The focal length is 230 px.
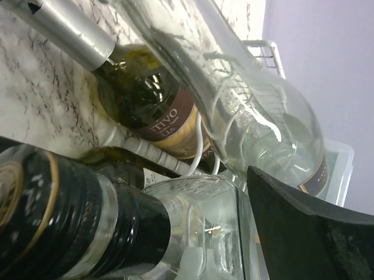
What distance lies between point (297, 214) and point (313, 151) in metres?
0.112

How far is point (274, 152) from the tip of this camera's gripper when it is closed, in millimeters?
64

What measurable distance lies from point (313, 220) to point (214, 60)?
2.89 inches

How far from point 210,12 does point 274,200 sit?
82mm

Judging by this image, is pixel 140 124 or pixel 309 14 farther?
pixel 309 14

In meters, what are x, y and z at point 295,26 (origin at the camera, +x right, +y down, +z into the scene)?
(0.225, -0.245, 0.478)

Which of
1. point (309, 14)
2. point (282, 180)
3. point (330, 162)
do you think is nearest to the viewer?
point (282, 180)

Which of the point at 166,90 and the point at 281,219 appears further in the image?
the point at 166,90

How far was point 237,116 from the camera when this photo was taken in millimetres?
128

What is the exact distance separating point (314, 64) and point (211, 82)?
1.552 ft

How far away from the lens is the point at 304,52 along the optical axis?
48.5cm

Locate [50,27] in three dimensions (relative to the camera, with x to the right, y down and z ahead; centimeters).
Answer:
(-7.9, -6.5, 12.9)

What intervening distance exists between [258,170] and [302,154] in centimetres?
5.5

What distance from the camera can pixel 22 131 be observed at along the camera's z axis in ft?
0.578

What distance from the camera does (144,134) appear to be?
0.204 metres

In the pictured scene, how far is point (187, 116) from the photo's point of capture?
20.3 centimetres

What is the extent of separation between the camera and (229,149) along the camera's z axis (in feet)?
0.488

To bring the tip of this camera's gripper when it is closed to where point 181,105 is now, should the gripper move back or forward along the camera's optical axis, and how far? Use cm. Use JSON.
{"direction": "forward", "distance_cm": 4.5}

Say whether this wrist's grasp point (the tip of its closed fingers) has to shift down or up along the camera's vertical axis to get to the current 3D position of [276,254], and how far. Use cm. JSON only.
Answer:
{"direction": "down", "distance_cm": 2.9}

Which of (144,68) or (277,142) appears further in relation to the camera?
(144,68)

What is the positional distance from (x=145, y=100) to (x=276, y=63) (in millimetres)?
104

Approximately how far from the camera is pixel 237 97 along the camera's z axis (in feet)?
0.397

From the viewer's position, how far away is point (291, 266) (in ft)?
0.270

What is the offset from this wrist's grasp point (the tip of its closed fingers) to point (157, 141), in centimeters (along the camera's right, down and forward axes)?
(-2.4, -1.9, 6.7)

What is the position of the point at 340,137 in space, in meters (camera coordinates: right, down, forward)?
(0.337, -0.010, 0.502)

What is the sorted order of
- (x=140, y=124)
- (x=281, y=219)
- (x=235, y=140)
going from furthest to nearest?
(x=140, y=124) → (x=235, y=140) → (x=281, y=219)

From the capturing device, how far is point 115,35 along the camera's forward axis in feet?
0.727
